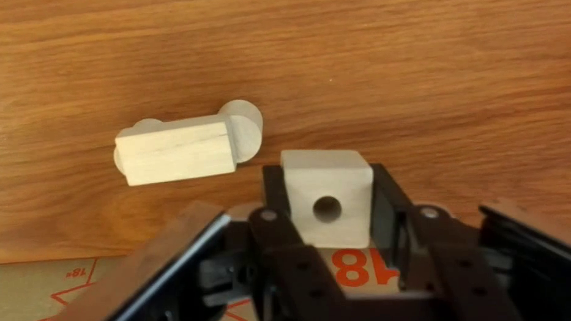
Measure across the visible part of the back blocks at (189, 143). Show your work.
True span ≈ 3.1 cm
Edges: (184, 119), (197, 177)
Span in the image = √((197 - 184)² + (177 - 119)²) = 59 px
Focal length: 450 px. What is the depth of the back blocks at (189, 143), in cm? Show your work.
Distance from the camera = focal length × true span / span in the image = 450 × 3.1 / 59 = 23.6 cm
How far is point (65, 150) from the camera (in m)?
0.289
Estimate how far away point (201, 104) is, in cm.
27.2
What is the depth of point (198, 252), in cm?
11.1
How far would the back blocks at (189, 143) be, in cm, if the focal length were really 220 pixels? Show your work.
Distance from the camera = focal length × true span / span in the image = 220 × 3.1 / 59 = 11.6 cm
